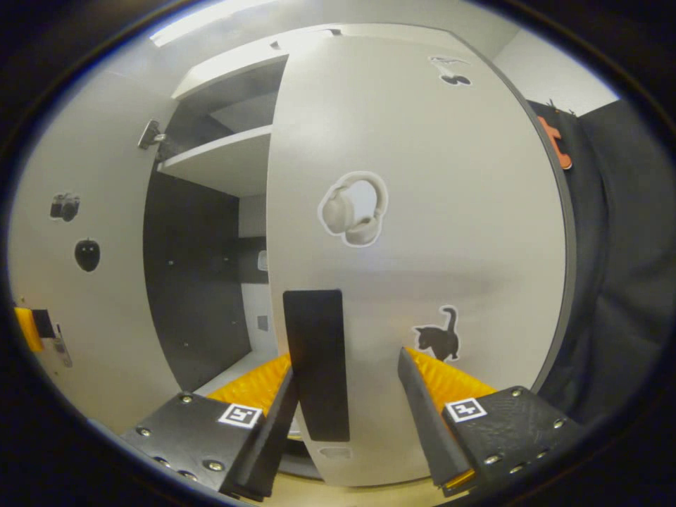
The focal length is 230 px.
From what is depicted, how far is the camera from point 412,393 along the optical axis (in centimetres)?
10.3

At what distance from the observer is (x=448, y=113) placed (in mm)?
140

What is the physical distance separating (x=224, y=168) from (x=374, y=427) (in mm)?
440

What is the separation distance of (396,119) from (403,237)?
0.109 m

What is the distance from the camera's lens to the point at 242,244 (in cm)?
51.5

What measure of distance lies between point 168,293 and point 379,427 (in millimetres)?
357

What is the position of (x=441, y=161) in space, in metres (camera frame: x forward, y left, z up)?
(0.144, -0.076, 0.079)

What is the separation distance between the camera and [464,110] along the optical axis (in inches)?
5.42

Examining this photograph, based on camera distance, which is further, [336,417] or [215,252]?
[215,252]

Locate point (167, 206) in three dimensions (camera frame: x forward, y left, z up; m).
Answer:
(0.288, 0.280, 0.089)

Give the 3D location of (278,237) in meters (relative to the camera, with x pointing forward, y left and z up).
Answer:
(0.157, 0.042, 0.013)

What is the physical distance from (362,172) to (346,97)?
85 mm

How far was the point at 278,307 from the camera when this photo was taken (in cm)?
15.7

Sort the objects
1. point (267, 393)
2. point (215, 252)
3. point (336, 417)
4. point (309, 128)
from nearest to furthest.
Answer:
1. point (267, 393)
2. point (336, 417)
3. point (309, 128)
4. point (215, 252)

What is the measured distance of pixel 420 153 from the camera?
146 millimetres

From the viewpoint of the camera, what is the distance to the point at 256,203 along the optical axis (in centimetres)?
51.4

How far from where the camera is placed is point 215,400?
0.069m

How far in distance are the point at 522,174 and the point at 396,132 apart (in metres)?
0.118

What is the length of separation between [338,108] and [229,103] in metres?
0.327

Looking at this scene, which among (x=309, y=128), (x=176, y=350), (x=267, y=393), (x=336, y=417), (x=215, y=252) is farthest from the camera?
(x=215, y=252)

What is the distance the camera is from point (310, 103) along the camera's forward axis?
0.152 meters

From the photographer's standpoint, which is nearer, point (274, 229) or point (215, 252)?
point (274, 229)

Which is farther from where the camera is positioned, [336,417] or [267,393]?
[336,417]
